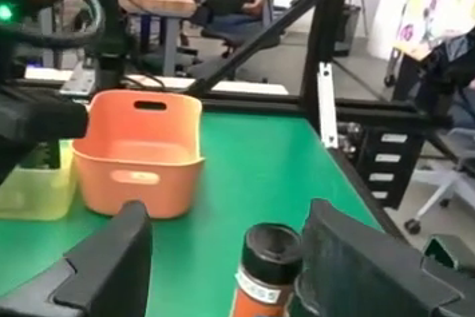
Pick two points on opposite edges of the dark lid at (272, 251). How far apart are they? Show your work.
Real size ≈ 4.4 cm
Edge pixels: (272, 224), (272, 284)
Size in the image = 284 - 224 = 60 px
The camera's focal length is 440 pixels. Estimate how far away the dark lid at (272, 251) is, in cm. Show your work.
Depth = focal length · real size / size in the image = 440 · 4.4 / 60 = 32.3 cm
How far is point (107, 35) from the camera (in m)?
0.694
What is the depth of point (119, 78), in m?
0.767
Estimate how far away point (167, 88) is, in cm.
82.1
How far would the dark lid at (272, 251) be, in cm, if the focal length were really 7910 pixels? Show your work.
Depth = focal length · real size / size in the image = 7910 · 4.4 / 60 = 580.1 cm
